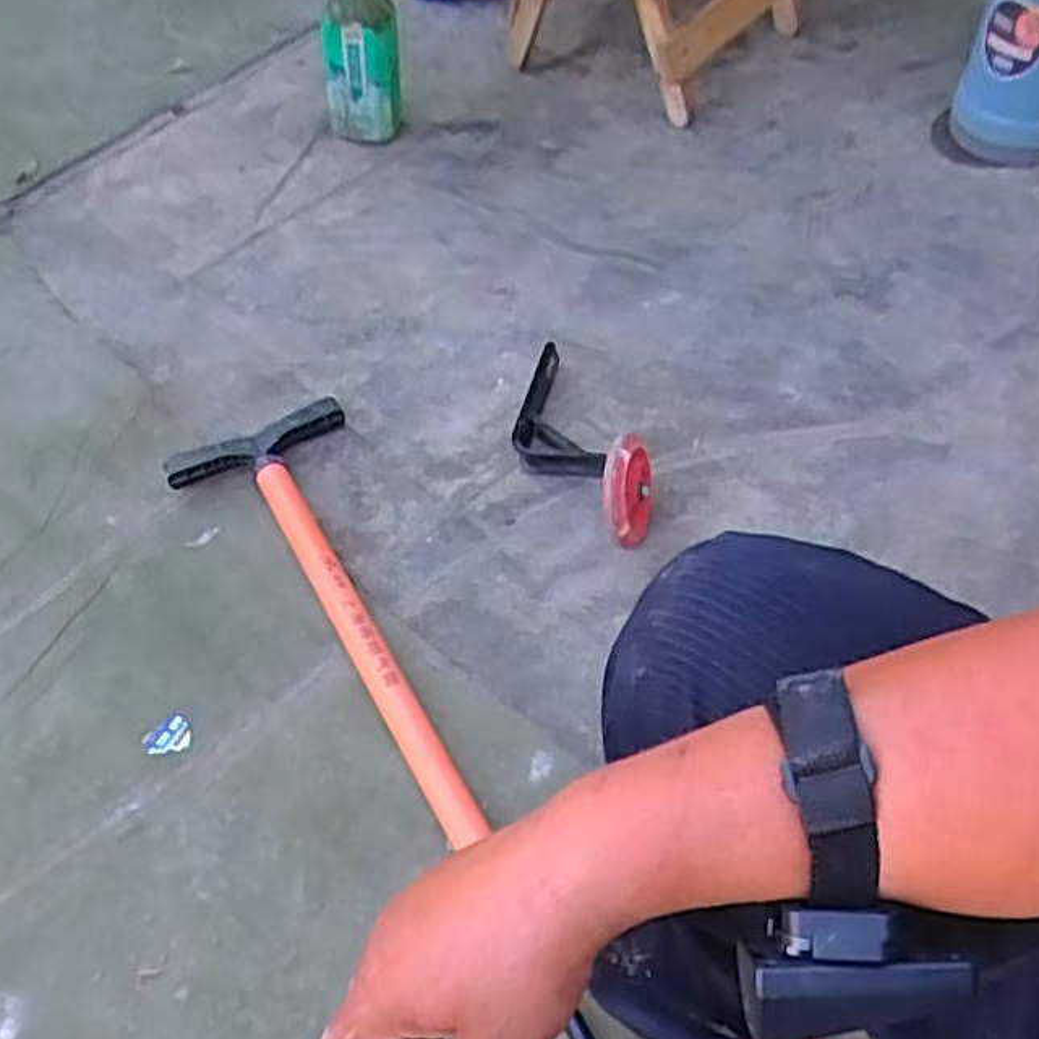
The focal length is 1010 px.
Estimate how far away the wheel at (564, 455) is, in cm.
101.5
